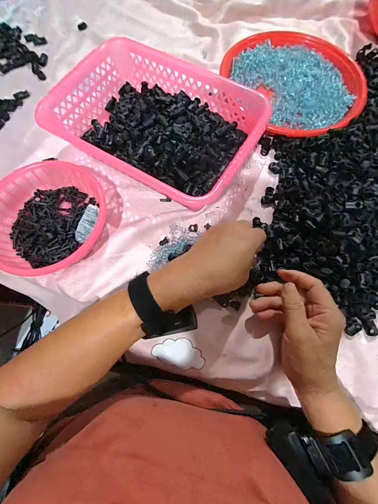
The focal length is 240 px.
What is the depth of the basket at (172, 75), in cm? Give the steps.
Opposite edges: (72, 69), (245, 162)
Physical size ≈ 31.6 cm
Size in pixels = sqrt((245 - 72)^2 + (162 - 69)^2) = 196 px
Depth = focal length * physical size / size in pixels = 240 * 31.6 / 196 = 38.7 cm
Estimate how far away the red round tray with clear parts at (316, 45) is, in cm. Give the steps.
Opposite edges: (219, 74), (363, 74)
Physical size ≈ 26.5 cm
Size in pixels = 363 - 219 = 144 px
Depth = focal length * physical size / size in pixels = 240 * 26.5 / 144 = 44.2 cm
